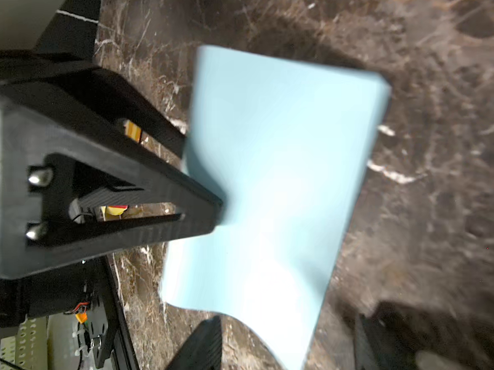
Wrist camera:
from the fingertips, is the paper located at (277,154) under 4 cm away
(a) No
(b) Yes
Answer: (a) No
